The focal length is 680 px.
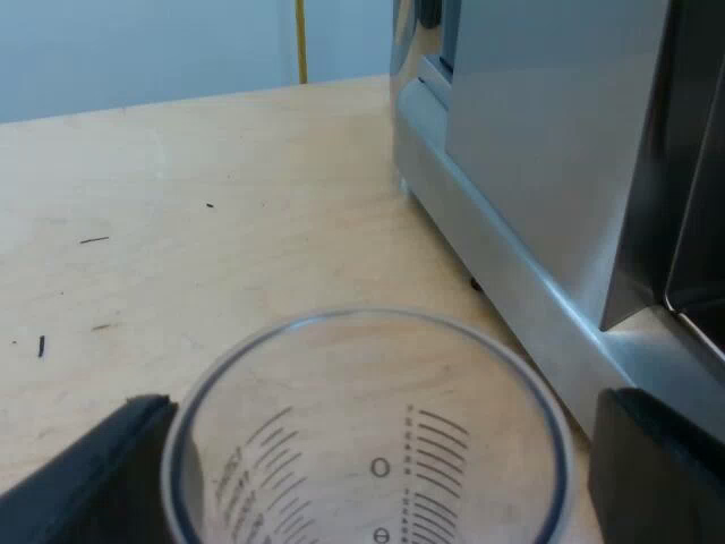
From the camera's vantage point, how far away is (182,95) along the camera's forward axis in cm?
87.6

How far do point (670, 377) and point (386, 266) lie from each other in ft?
0.473

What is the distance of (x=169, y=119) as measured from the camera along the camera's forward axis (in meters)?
0.406

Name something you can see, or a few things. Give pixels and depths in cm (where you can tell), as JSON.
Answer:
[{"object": "espresso machine", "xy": [544, 170], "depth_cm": 20.6}, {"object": "clear measuring glass", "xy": [374, 453]}]

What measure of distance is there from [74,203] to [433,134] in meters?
0.180

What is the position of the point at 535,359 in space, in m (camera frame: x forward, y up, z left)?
(0.228, -0.023, -0.054)

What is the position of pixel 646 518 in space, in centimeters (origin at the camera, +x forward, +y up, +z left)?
(10.1, -3.4, -4.0)

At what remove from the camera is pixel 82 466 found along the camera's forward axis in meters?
0.089

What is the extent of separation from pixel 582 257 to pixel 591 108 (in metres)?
0.041

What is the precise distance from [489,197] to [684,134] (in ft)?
0.287

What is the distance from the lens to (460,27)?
24.3 cm

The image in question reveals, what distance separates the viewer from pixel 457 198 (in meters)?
0.266

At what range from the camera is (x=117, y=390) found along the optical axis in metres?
0.246

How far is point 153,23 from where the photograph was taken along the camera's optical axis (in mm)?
816

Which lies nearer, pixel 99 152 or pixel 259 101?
pixel 99 152

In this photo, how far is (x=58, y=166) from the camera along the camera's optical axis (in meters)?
0.366

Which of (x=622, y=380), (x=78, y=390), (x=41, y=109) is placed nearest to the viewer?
(x=622, y=380)

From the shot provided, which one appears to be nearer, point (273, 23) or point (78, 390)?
point (78, 390)
